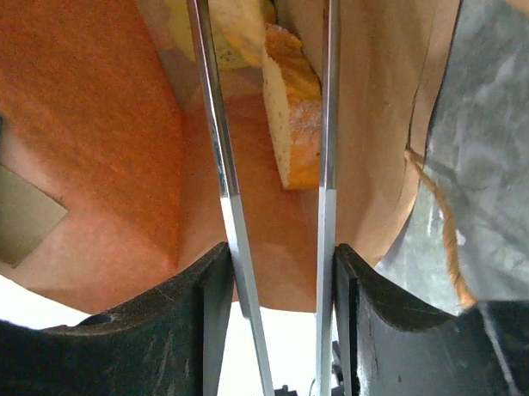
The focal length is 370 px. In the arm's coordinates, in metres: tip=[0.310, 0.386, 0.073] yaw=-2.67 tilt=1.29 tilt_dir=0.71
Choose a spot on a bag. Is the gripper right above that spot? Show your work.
Bag: pixel (83, 112)
Spot straight below the gripper: (427, 211)
Error right in the picture: about -0.126 m
Error up in the picture: about -0.027 m, after correcting for the viewing angle (in raw pixels, the point is above the landing spot)
Picture right, in the arm's axes = (cos(yaw), sin(yaw)) = (cos(-2.67), sin(-2.67)) = (-0.891, -0.454)
Picture up, in the arm's axes = (-sin(yaw), cos(yaw)) = (0.454, -0.891)
Move = error right * picture right + error up * picture up = -0.126 * (-0.891, -0.454) + (-0.027) * (0.454, -0.891) = (0.100, 0.081) m
Target = tip + move = (0.310, 0.386) + (0.100, 0.081) = (0.410, 0.467) m
Length of the move = sqrt(0.100^2 + 0.081^2) = 0.129 m
Lined up (within 0.02 m)? 0.129 >= 0.02, so no
